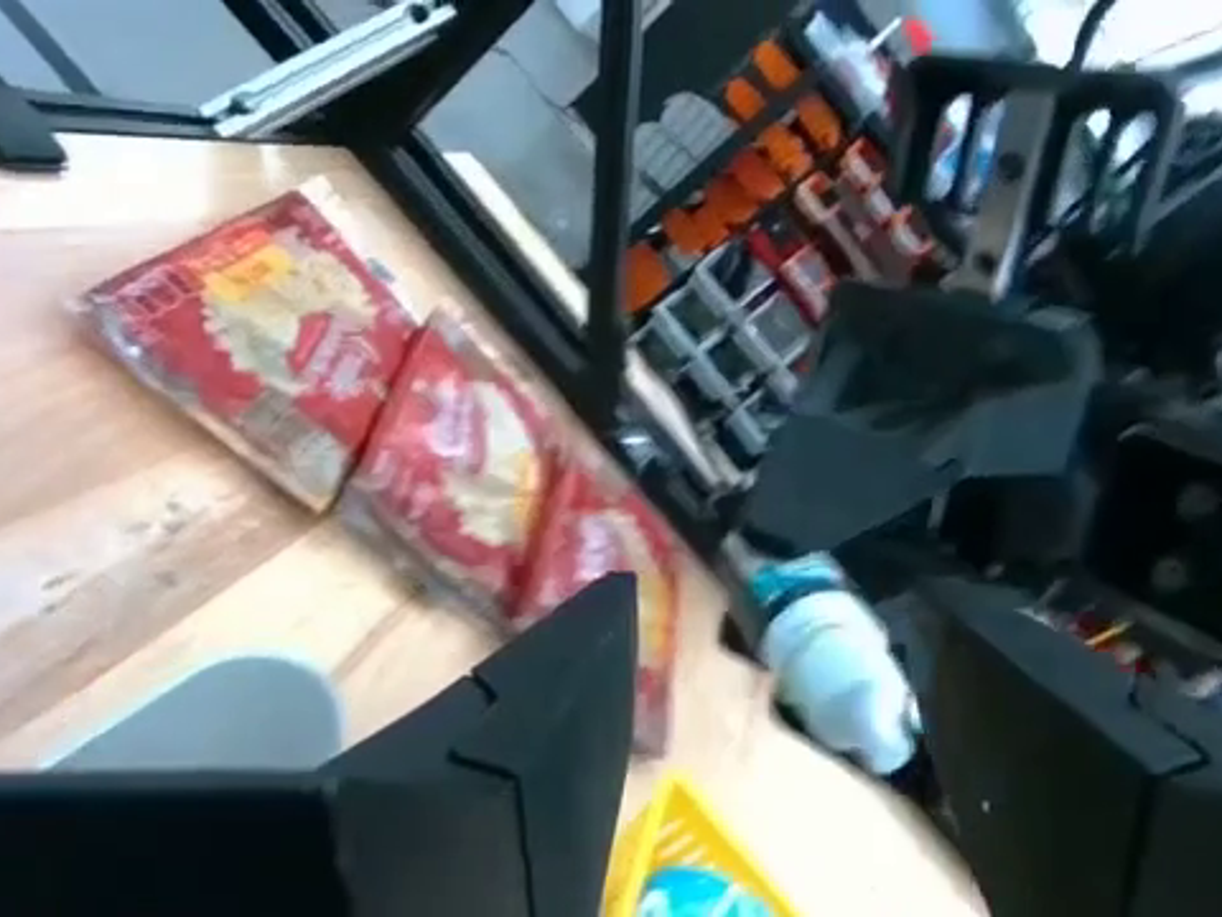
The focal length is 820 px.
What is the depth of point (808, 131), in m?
2.242
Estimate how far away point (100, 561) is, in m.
0.229
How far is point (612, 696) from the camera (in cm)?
8.5
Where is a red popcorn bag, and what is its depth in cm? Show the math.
Position in the image: (255, 322)
Endpoints: (197, 237), (351, 468)
Apparent size = √((351 − 197)² + (468 − 237)²) = 278 px
True size ≈ 11.2 cm
Depth = focal length × true size ÷ apparent size = 820 × 11.2 ÷ 278 = 33.0 cm
